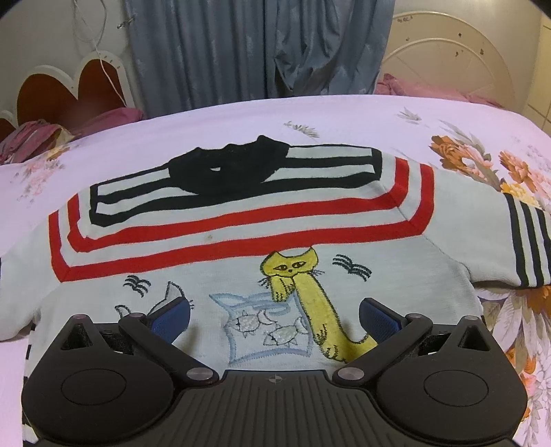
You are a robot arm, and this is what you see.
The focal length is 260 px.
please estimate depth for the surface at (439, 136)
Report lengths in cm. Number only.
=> 35.7
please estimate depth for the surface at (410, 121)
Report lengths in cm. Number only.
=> 38.7
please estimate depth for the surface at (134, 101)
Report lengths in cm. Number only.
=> 123.3
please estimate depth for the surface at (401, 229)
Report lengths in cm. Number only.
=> 22.7
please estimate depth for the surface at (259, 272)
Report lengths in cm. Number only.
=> 20.9
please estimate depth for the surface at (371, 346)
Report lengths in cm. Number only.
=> 16.2
